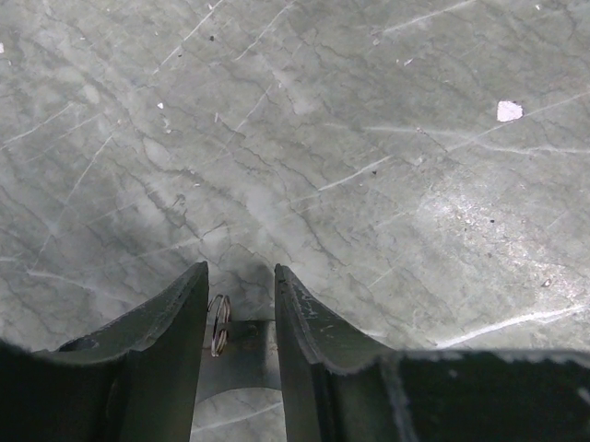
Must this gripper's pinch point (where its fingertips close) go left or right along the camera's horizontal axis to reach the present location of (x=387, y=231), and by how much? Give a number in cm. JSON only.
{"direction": "right", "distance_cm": 5.7}

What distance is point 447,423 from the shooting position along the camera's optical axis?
3.1 centimetres

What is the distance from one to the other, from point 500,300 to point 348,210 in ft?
0.23

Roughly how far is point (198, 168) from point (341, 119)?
0.06m

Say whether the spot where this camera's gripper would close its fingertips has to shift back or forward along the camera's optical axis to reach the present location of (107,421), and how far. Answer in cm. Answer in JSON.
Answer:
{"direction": "back", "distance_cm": 9.4}

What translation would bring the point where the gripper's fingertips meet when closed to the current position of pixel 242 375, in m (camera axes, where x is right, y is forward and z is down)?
(-0.001, 0.012, 0.044)

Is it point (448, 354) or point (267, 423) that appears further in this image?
point (267, 423)

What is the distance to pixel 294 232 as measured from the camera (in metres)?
0.16

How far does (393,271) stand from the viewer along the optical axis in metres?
0.16

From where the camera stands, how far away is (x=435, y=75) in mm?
166

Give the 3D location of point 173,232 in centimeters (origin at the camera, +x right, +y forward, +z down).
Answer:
(-5.1, 16.2, 0.5)

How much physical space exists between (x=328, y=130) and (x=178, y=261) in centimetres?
8.2

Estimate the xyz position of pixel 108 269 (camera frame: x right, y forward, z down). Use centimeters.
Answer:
(-7.9, 16.1, 2.0)

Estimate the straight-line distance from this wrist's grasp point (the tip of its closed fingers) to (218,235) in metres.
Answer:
0.02

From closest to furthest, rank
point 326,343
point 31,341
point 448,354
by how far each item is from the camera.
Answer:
point 448,354 < point 326,343 < point 31,341

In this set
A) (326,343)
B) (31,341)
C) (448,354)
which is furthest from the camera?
(31,341)

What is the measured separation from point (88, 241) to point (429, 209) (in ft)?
0.46

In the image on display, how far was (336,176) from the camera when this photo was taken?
0.538 ft

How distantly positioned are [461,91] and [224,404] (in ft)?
0.52

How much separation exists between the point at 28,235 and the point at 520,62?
8.53 inches

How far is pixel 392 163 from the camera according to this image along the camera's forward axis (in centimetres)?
16.5

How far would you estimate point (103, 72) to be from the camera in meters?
0.16

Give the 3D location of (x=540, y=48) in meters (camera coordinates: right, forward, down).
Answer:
(0.097, 0.167, -0.069)

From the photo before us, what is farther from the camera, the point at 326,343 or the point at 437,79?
the point at 437,79

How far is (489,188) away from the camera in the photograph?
0.17m

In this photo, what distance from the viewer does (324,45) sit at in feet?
0.55
